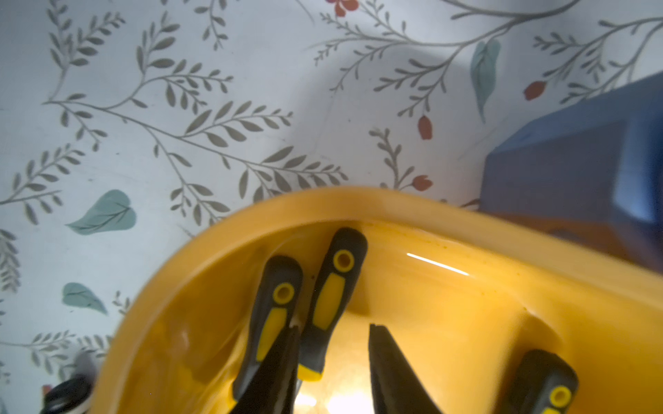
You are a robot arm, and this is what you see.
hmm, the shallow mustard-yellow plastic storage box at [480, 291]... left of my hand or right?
right
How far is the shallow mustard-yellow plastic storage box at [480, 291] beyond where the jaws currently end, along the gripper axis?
16 millimetres
